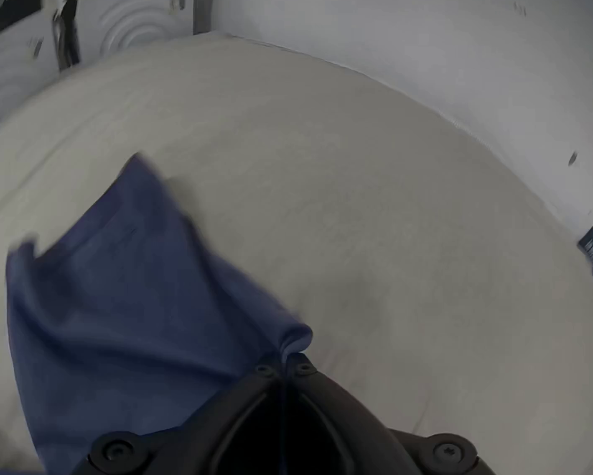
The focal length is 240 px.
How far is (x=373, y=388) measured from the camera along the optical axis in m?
0.196

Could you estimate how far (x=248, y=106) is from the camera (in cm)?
35.6

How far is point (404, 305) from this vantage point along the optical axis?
24.0 centimetres

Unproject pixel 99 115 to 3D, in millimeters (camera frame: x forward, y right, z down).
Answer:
(314, -374, -247)

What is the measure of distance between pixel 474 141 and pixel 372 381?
0.598 metres

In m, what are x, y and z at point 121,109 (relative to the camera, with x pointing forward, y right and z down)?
(0.326, -0.324, -0.250)

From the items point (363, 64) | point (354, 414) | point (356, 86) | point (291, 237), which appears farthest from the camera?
point (363, 64)

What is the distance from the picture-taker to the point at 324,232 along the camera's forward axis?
0.269 m

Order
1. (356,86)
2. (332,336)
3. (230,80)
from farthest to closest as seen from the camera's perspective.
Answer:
(356,86) → (230,80) → (332,336)

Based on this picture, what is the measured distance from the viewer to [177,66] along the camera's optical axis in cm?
41.9

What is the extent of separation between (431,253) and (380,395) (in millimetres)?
185

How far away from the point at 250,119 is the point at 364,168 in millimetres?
190

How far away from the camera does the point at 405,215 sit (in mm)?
298

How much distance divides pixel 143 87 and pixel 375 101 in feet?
1.590

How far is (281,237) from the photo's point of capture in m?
0.256

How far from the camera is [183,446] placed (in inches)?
1.63

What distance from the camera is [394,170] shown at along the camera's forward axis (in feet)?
1.093

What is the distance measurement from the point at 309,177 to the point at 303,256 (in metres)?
0.111

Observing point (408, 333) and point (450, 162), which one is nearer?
point (408, 333)

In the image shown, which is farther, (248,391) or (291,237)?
(291,237)

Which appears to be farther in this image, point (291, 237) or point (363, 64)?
point (363, 64)

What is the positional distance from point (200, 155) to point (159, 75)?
32.0 centimetres

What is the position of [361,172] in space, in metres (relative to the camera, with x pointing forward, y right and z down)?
(0.319, 0.091, -0.091)
